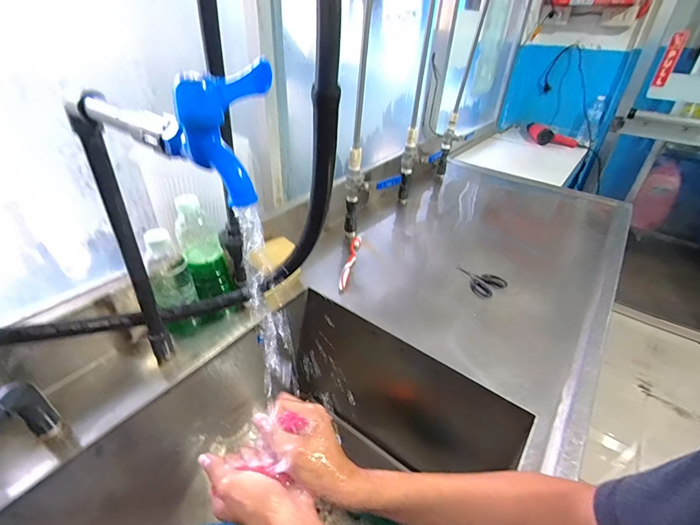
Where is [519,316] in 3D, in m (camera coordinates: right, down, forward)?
(0.316, 0.101, 0.661)

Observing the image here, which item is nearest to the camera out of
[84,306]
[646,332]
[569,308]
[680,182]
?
[84,306]

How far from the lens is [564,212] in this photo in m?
1.109

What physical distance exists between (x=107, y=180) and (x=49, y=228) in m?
0.260

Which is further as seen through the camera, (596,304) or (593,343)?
(596,304)

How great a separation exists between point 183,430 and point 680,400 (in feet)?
6.034

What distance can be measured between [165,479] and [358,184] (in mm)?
721

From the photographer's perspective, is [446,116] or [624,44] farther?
[624,44]

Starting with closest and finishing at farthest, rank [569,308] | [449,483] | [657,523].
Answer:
[657,523] → [449,483] → [569,308]

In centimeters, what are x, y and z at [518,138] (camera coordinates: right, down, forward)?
(82.0, -60.1, 173.0)

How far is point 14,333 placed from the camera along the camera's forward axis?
40.9cm

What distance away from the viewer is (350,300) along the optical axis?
0.647 meters

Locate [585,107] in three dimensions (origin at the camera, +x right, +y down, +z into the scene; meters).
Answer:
(1.112, -0.729, 1.680)

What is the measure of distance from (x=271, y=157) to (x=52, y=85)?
37.5 cm

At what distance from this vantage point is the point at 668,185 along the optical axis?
2180mm

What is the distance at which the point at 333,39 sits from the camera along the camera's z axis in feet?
0.958

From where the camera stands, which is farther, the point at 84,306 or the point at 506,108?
the point at 506,108

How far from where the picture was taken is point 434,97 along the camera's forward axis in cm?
117.6

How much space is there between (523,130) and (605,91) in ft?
1.144

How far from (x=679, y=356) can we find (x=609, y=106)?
46.65 inches

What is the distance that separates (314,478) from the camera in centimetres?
35.5

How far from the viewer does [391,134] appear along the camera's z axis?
1347 mm

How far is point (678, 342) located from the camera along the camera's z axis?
5.526 feet
